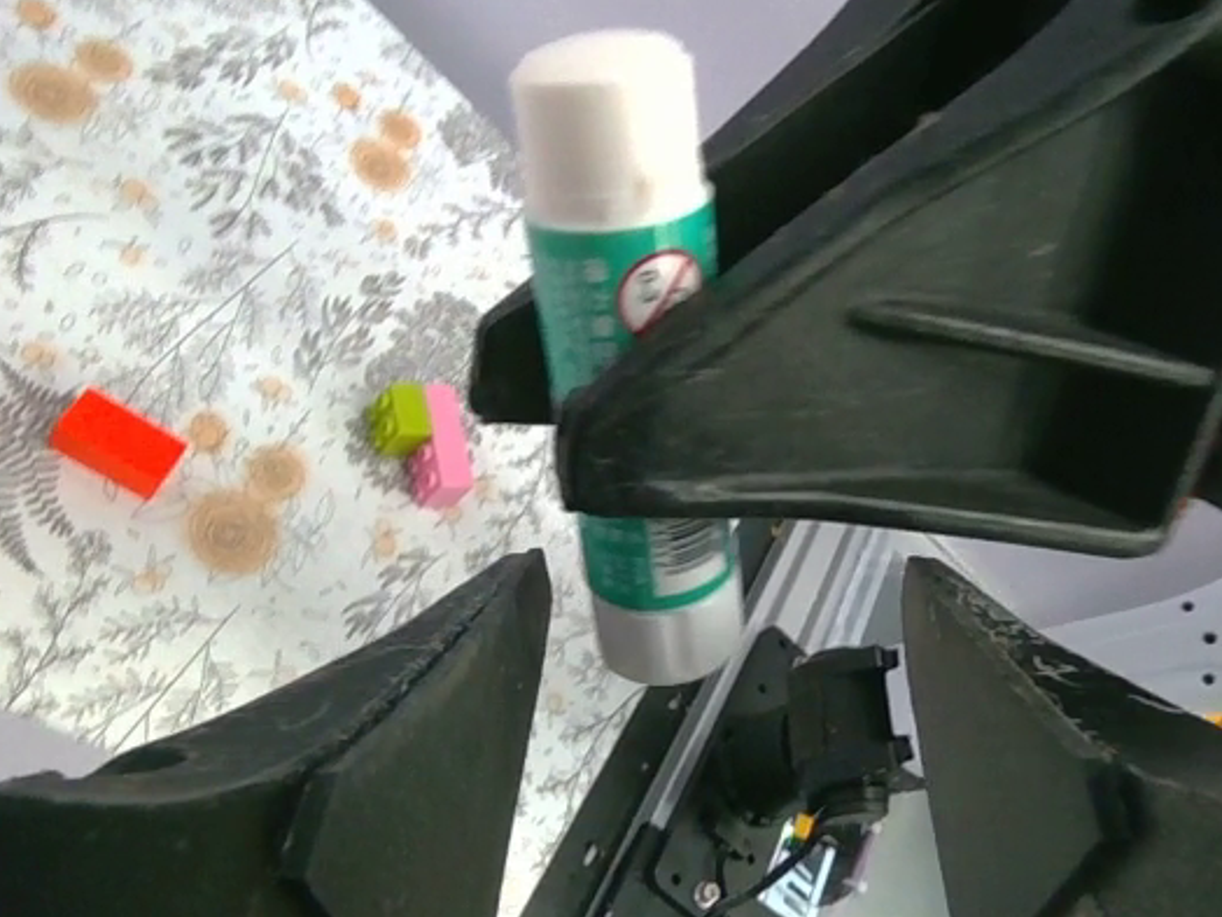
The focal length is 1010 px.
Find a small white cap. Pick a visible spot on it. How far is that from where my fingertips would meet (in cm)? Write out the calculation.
Where the fingertips would meet: pixel (719, 578), depth ≈ 14.9 cm
Small white cap: pixel (602, 89), depth ≈ 9.1 cm
Forward = object depth − fingertip depth = 9.1 − 14.9 = -5.8 cm
Right of the fingertips ≈ -1.0 cm
Down from the fingertips ≈ -5.2 cm
Total distance = √(forward² + right² + down²) = √((-5.8)² + (-1.0)² + (-5.2)²) = 7.9 cm
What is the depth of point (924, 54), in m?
0.13
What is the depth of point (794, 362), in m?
0.10
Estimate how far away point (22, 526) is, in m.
0.44
